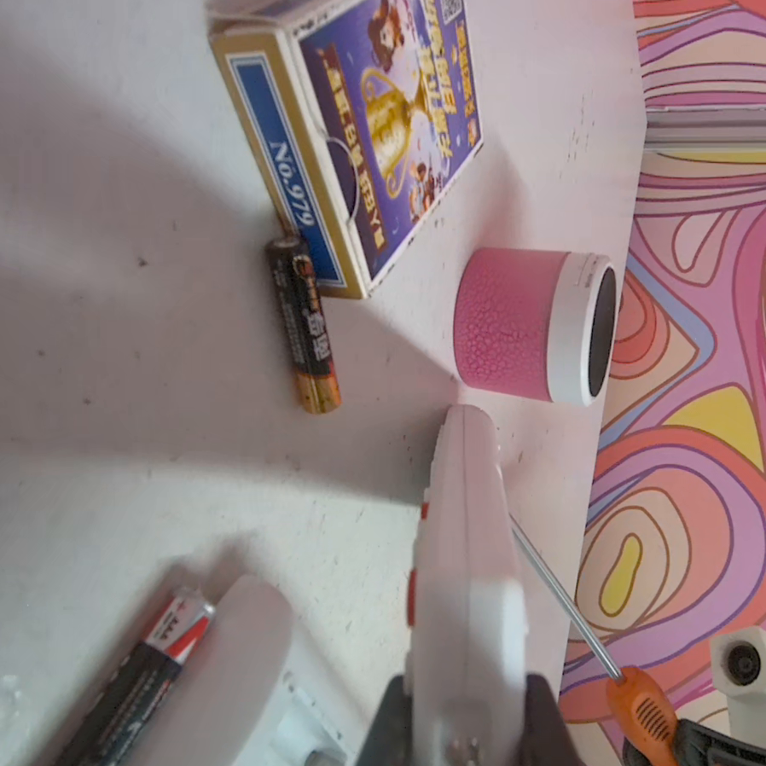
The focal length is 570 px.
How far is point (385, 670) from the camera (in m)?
0.226
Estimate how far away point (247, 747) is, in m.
0.115
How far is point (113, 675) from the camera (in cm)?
11.4
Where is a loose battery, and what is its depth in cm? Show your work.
Location: (304, 324)
Endpoints: (284, 236), (323, 413)
Apparent size = sqrt((323 - 284)^2 + (413 - 236)^2) = 181 px
Real size ≈ 4.4 cm
Depth = focal length * real size / apparent size = 570 * 4.4 / 181 = 13.9 cm
